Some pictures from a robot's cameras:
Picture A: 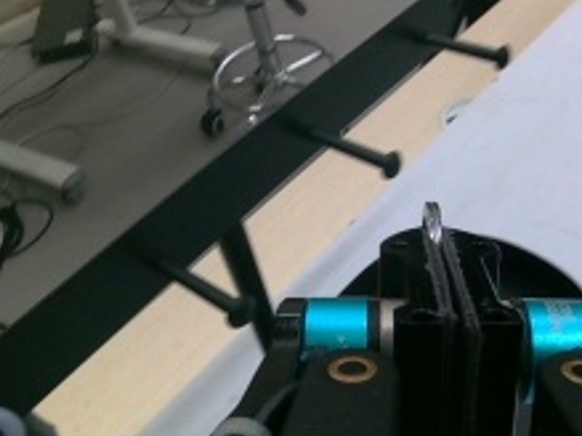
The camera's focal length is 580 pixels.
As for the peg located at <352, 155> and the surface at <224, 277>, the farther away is the surface at <224, 277>.
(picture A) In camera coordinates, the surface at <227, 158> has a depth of 18.2 cm.
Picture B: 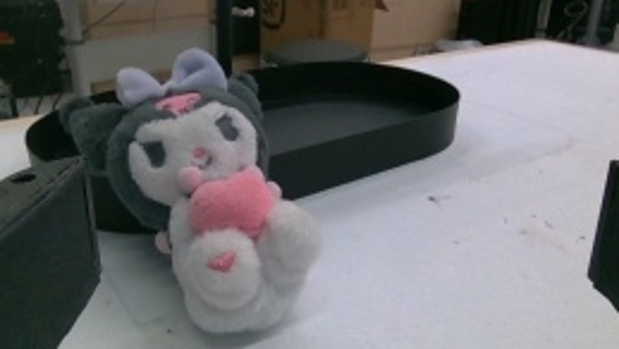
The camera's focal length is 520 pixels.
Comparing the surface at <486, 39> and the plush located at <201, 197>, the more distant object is the surface at <486, 39>.
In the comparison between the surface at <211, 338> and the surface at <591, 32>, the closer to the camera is the surface at <211, 338>.
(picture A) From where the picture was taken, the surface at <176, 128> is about 166.9 cm away.
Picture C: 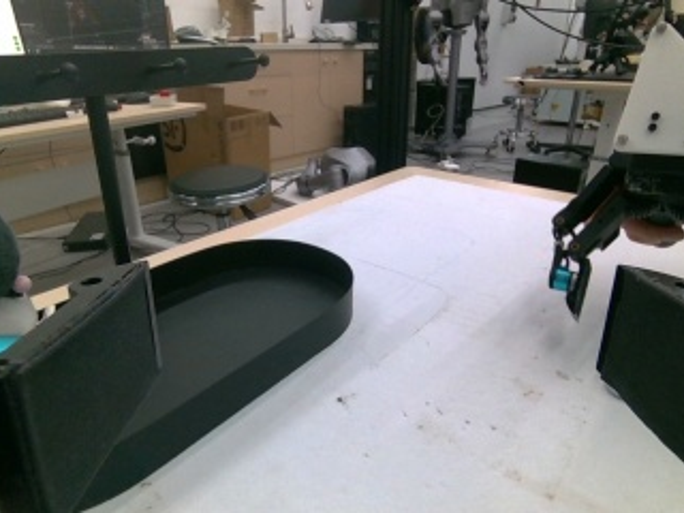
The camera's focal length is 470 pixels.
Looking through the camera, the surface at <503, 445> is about 25.1 cm away.
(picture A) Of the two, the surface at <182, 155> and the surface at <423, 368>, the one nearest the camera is the surface at <423, 368>.
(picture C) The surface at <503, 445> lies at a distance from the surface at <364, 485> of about 8.0 cm.
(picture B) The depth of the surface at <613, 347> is 19.3 cm.
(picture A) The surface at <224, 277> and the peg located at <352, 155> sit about 26.0 cm from each other.
